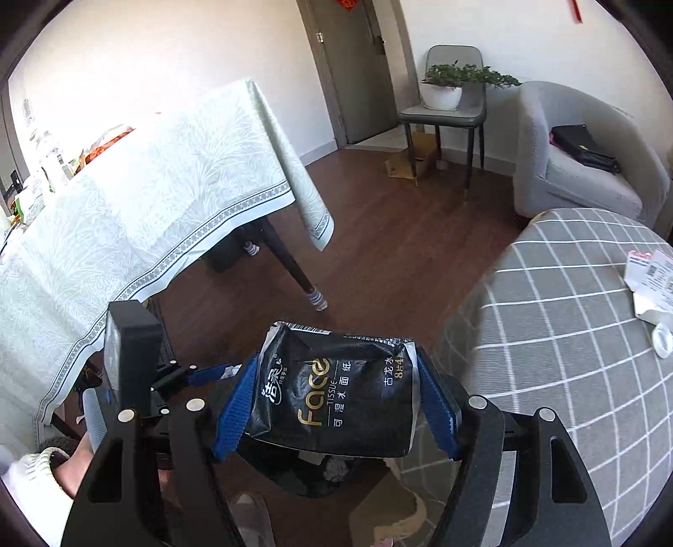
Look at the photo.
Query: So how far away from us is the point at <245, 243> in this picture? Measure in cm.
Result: About 115.9 cm
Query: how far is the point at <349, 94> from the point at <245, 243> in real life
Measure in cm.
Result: About 176.5 cm
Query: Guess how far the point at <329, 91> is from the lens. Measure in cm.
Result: About 176.6 cm
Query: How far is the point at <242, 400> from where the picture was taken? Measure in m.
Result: About 0.087 m
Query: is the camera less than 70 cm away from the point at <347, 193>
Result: No
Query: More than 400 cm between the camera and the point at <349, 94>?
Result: No
